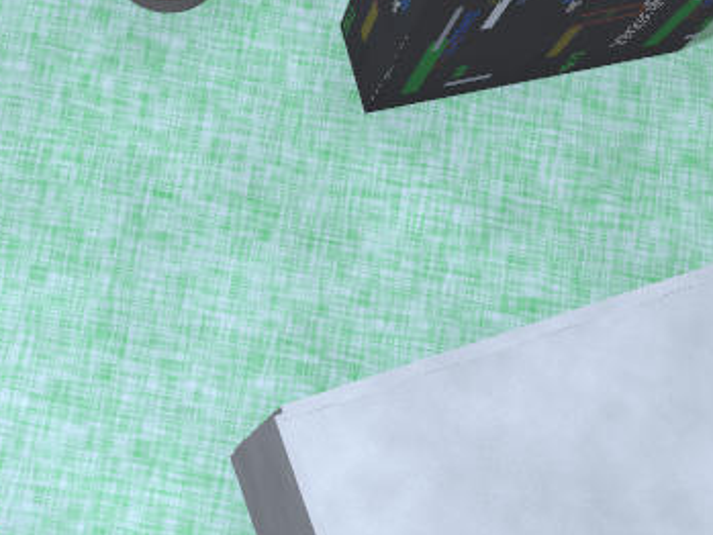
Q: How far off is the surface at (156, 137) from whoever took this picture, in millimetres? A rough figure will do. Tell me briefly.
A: Looks like 585 mm.
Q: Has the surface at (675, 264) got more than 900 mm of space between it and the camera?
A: no
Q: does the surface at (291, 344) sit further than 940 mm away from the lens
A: no
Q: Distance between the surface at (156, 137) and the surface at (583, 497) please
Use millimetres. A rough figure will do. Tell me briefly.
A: It comes to 314 mm.
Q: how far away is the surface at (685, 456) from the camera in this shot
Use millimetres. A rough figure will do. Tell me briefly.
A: Roughly 413 mm.
